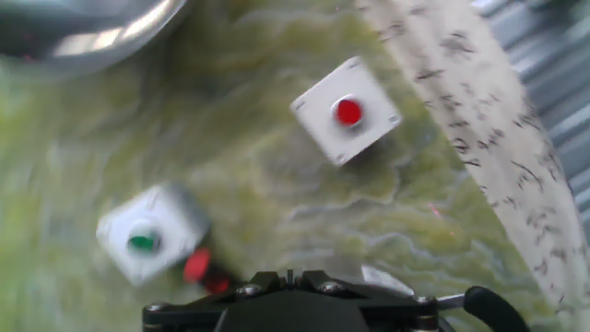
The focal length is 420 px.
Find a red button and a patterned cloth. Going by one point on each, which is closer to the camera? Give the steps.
Red button: pixel (348, 111), depth: about 36.2 cm
Patterned cloth: pixel (435, 35), depth: about 43.4 cm
Depths: 36.2 < 43.4
Closer: red button
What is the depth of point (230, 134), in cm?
46.0
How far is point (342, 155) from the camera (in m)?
0.380
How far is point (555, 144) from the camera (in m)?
0.465
